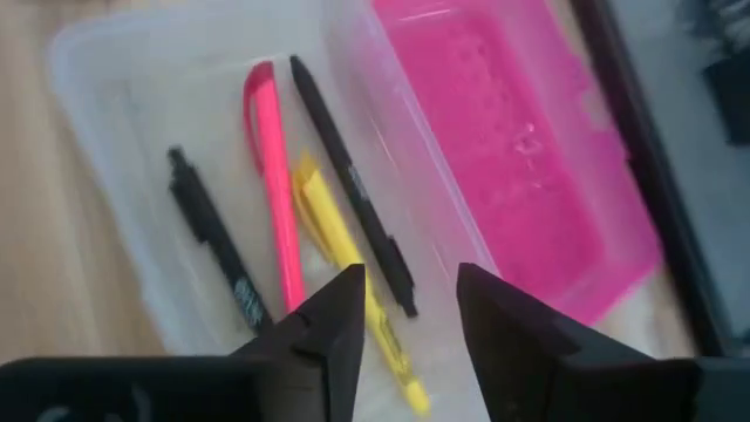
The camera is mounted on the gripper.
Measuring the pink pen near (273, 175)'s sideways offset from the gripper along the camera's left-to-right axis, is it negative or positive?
negative
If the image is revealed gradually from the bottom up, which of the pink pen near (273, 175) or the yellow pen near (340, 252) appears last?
the pink pen
